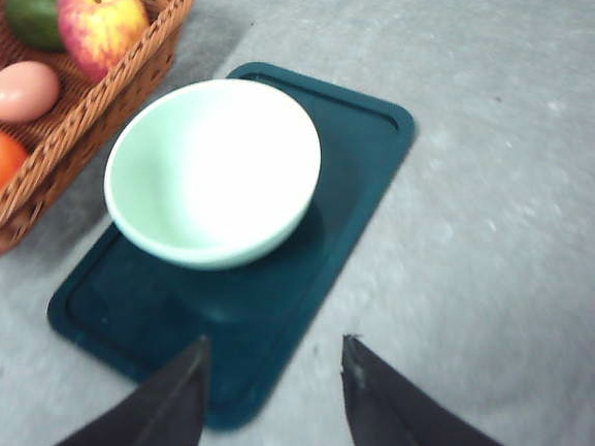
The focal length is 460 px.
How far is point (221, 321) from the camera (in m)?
0.300
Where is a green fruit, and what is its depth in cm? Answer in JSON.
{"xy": [30, 11], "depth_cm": 38.6}
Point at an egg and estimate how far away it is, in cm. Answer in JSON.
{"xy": [23, 91], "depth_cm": 36.6}
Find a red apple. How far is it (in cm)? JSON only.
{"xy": [101, 25], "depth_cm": 34.5}
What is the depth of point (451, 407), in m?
0.265
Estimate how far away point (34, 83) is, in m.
0.369
